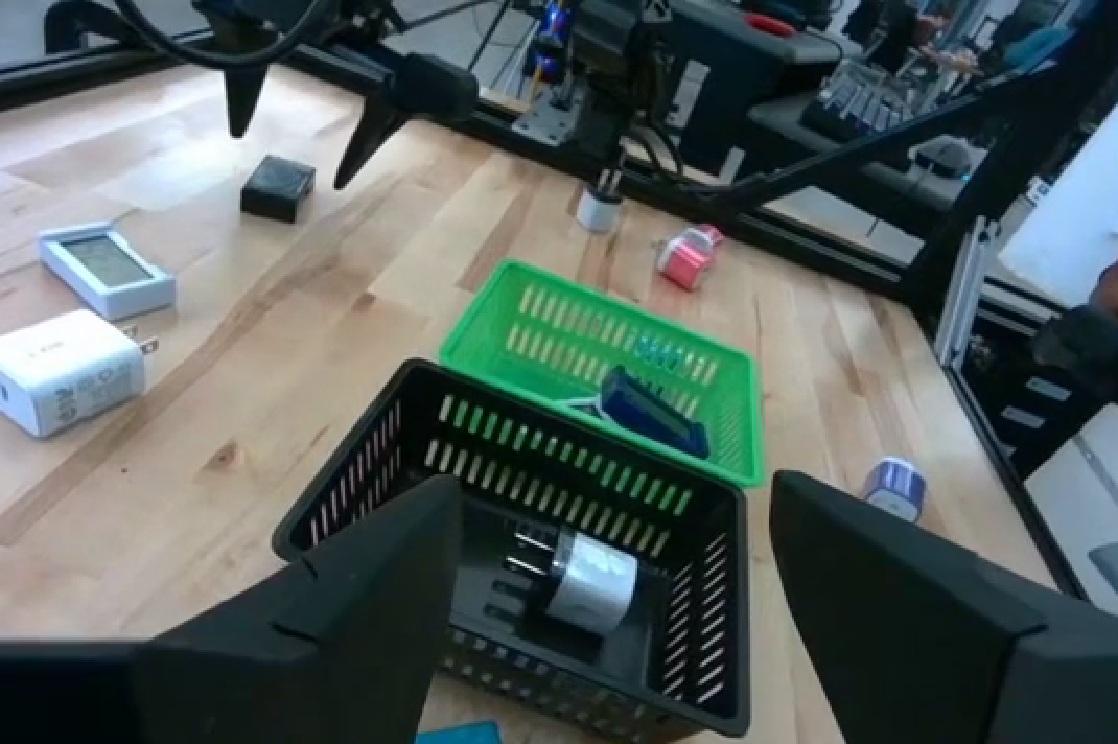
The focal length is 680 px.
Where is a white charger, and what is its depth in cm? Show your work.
Pixel: (57, 370)
Edges: (52, 321), (84, 418)
Size in the image = sqrt((84 - 52)^2 + (418 - 321)^2) = 102 px
Real size ≈ 4.2 cm
Depth = focal length * real size / size in the image = 680 * 4.2 / 102 = 28.0 cm
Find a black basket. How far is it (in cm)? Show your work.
Pixel: (437, 423)
Edges: (487, 688), (593, 431)
Size in the image = sqrt((593 - 487)^2 + (688 - 431)^2) = 278 px
Real size ≈ 10.7 cm
Depth = focal length * real size / size in the image = 680 * 10.7 / 278 = 26.2 cm
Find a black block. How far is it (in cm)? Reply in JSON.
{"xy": [281, 184], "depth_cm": 44.2}
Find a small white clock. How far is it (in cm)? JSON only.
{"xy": [122, 283], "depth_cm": 32.9}
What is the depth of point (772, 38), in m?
0.879
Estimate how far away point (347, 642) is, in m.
0.065
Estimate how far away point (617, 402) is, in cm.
35.3
